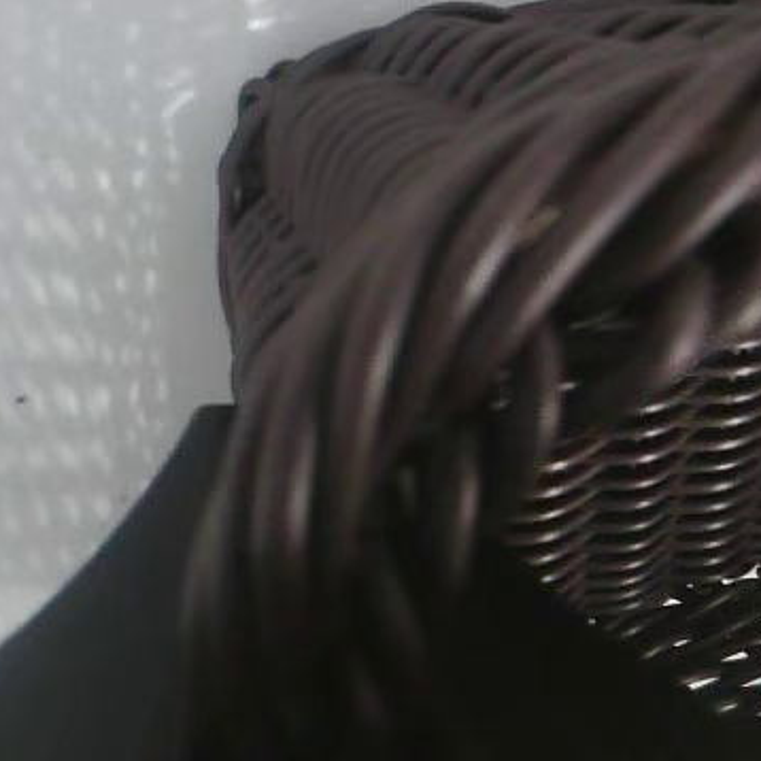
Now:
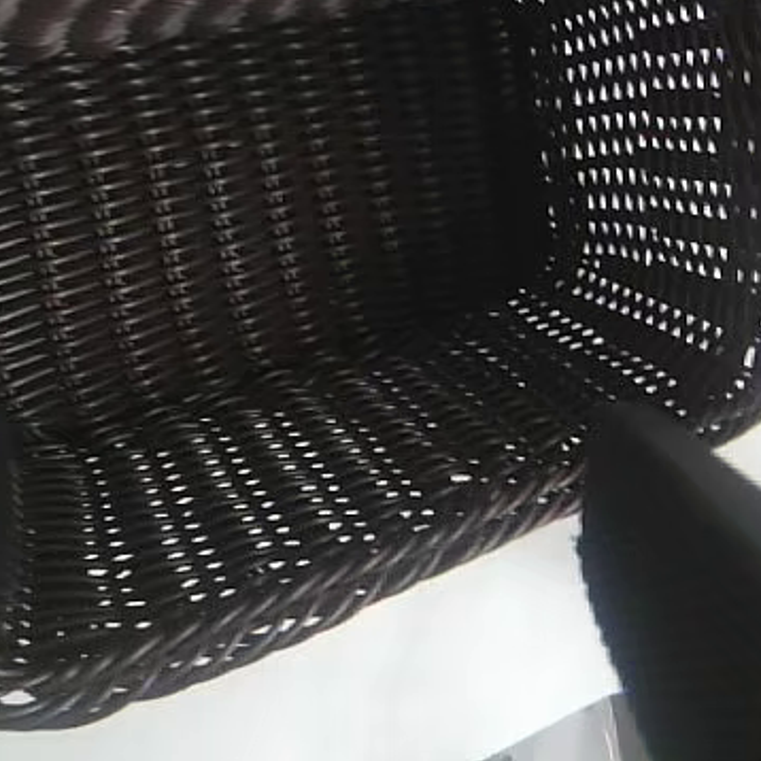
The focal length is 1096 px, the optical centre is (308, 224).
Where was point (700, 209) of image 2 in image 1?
out of view
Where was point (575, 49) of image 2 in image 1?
out of view
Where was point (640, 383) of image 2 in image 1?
out of view
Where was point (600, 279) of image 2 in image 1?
out of view
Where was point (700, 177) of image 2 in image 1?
out of view
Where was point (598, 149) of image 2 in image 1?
out of view
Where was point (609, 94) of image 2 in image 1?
out of view
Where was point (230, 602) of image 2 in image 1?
out of view
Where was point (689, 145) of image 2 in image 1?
out of view
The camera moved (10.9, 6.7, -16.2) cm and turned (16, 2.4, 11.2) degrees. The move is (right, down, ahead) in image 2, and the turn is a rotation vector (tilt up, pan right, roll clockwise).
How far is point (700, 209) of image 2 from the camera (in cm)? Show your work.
Match in image 1: out of view, so can't triangulate
Estimated depth ~ 37.0 cm
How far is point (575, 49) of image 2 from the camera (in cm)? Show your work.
Match in image 1: out of view, so can't triangulate
Estimated depth ~ 39.6 cm
